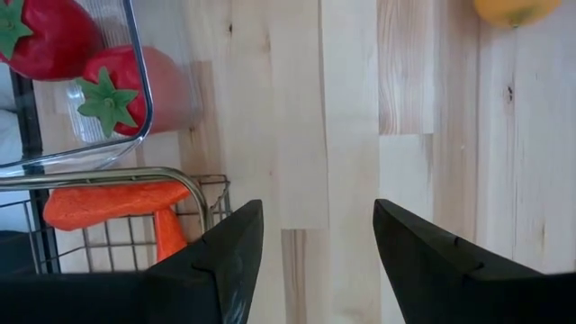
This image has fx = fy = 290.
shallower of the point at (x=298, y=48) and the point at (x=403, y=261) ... point at (x=403, y=261)
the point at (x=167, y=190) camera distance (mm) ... 235
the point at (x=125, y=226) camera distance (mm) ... 280
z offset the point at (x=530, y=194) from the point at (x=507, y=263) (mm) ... 171
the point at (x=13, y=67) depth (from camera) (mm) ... 211
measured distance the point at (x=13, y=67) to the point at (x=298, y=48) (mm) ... 213
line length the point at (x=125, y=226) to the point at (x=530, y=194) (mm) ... 359
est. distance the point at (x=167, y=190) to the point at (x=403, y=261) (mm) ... 202
